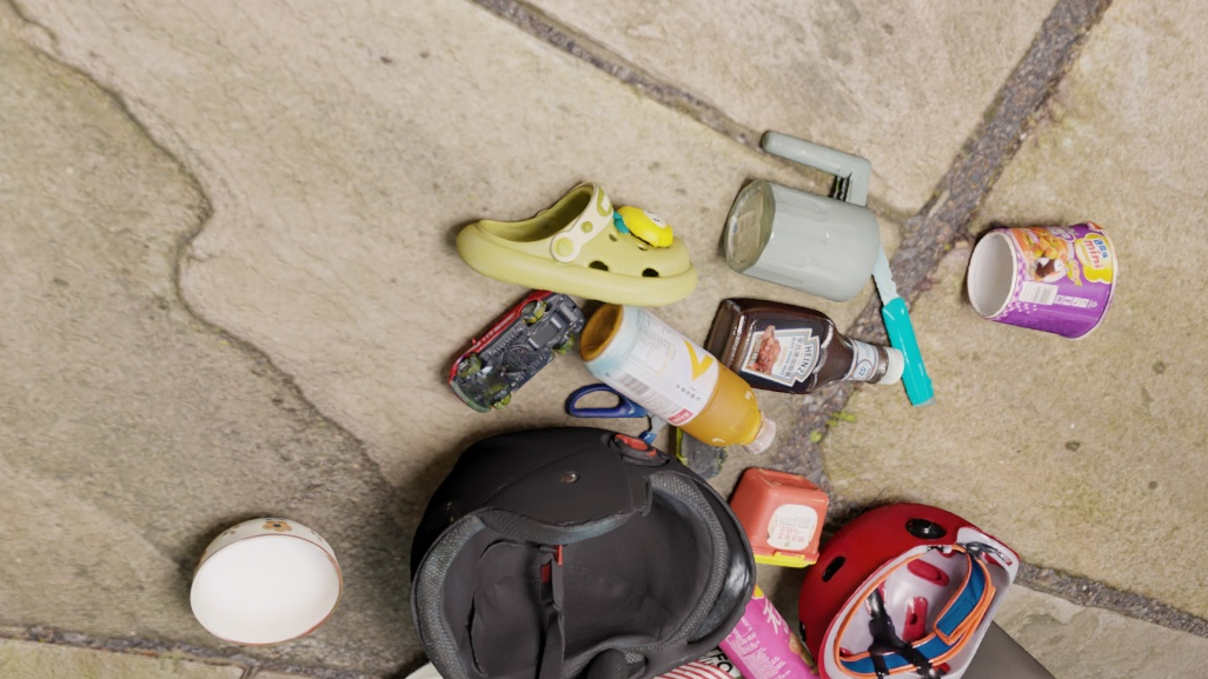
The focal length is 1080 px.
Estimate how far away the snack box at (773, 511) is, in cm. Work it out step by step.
Endpoints: (777, 470), (778, 566)
Real size ≈ 9.4 cm
Apparent size = √((778 − 777)² + (566 − 470)²) = 96 px
Distance = focal length × real size / apparent size = 1080 × 9.4 / 96 = 105.8 cm
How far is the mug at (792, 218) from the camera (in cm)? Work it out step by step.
Endpoints: (727, 219), (887, 268)
Real size ≈ 13.8 cm
Apparent size = √((887 − 727)² + (268 − 219)²) = 167 px
Distance = focal length × real size / apparent size = 1080 × 13.8 / 167 = 89.2 cm
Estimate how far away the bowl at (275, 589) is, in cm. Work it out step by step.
Endpoints: (191, 582), (342, 582)
Real size ≈ 12.3 cm
Apparent size = 342 − 191 = 151 px
Distance = focal length × real size / apparent size = 1080 × 12.3 / 151 = 88.0 cm
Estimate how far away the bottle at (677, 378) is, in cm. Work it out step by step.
Endpoints: (587, 319), (770, 445)
Real size ≈ 18.4 cm
Apparent size = √((770 − 587)² + (445 − 319)²) = 222 px
Distance = focal length × real size / apparent size = 1080 × 18.4 / 222 = 89.5 cm
